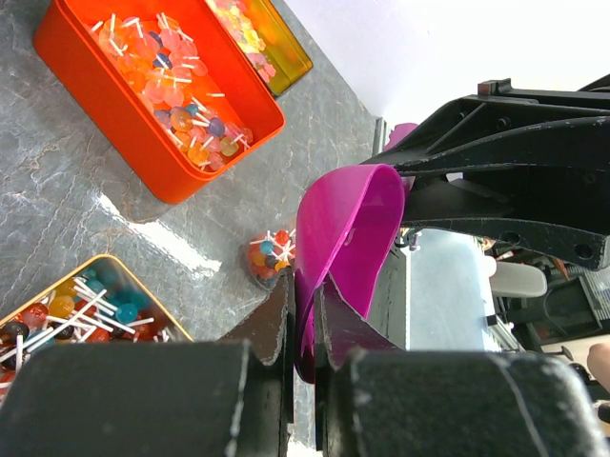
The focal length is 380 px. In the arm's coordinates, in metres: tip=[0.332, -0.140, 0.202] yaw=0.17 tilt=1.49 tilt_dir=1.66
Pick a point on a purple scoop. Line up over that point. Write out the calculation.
Purple scoop: at (350, 211)
Where the gripper would land: (111, 361)
Error right in the image ≈ -0.006 m (as if seen from straight overhead; perspective puts the point's pixel right of the landing spot)
Error up in the image ≈ 0.014 m
Image right, in the arm's axes = (cos(yaw), sin(yaw)) = (cos(0.17), sin(0.17)) = (0.986, 0.169)
Image up, in the arm's axes = (-sin(yaw), cos(yaw)) = (-0.169, 0.986)
Move = error right × image right + error up × image up = -0.006 × (0.986, 0.169) + 0.014 × (-0.169, 0.986) = (-0.008, 0.013) m
Goal = tip + move = (0.332, -0.140) + (-0.008, 0.013) = (0.324, -0.127) m
Length of the move = √((-0.008)² + 0.013²) = 0.015 m
Lined up before moving (within 0.02 m)? 0.015 < 0.02, so yes
